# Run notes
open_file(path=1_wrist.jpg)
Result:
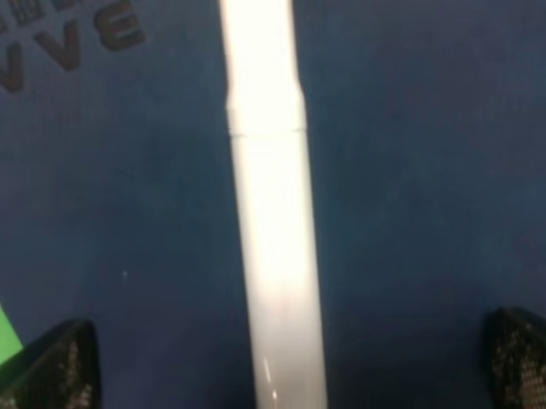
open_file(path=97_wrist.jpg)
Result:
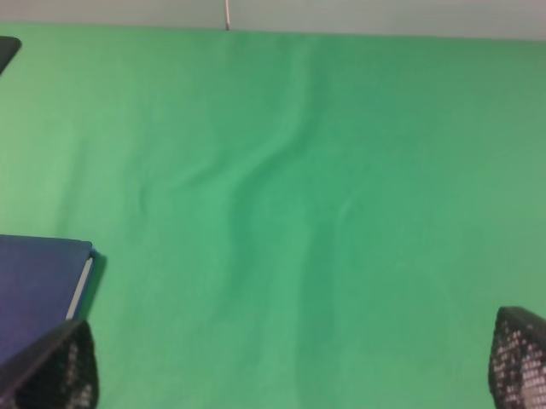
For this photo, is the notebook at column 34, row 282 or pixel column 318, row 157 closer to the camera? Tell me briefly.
The notebook at column 34, row 282, it seems.
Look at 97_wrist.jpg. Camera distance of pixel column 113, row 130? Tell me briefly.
0.538 meters, roughly.
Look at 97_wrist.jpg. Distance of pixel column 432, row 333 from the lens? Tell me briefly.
Roughly 0.398 meters.
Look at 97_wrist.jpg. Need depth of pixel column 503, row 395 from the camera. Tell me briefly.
Estimated at 0.125 meters.
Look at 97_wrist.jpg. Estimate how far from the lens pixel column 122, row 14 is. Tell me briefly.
It's about 0.656 meters away.
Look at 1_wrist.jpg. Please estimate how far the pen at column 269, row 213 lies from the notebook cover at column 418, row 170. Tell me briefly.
It comes to 0.038 meters.
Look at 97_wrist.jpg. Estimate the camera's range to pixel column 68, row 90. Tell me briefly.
The camera is 0.578 meters from pixel column 68, row 90.
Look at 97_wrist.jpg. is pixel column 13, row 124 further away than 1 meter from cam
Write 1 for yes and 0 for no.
0
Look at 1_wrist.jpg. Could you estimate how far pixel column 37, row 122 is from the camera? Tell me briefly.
Roughly 0.114 meters.
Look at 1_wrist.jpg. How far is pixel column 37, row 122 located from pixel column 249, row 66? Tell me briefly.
~0.048 meters
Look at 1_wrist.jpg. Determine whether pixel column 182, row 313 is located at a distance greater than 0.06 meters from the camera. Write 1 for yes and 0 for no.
1
